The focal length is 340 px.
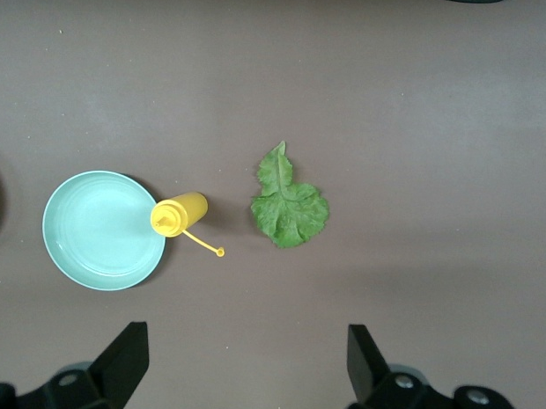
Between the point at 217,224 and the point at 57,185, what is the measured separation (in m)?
0.27

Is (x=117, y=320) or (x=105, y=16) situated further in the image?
(x=117, y=320)

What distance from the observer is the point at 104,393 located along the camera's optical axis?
4.40 inches

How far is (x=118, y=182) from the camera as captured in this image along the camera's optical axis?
1.794 feet

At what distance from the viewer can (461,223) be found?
1.860ft

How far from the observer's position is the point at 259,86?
540 mm

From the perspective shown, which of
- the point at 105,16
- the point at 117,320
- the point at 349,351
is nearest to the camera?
the point at 349,351

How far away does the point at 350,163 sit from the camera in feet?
1.82

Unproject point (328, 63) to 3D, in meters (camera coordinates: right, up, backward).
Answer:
(0.088, 0.221, -0.535)

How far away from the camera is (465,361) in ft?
1.96

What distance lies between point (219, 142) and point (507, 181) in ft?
1.57

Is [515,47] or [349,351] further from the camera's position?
[515,47]

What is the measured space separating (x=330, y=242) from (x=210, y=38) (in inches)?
14.92

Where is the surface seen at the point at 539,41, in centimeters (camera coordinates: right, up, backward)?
(41.6, 25.5, -53.1)

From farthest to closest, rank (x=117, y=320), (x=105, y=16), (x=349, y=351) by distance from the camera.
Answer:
(x=117, y=320)
(x=105, y=16)
(x=349, y=351)

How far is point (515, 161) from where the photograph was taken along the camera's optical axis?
0.55m

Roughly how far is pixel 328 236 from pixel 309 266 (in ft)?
0.20

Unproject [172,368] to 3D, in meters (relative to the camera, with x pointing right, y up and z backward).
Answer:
(-0.181, -0.295, -0.606)

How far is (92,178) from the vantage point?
543 mm

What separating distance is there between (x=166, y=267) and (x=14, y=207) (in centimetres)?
27.2

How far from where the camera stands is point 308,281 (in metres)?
0.58

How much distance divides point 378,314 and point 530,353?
28.4 cm

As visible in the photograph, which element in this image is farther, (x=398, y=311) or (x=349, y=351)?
(x=398, y=311)
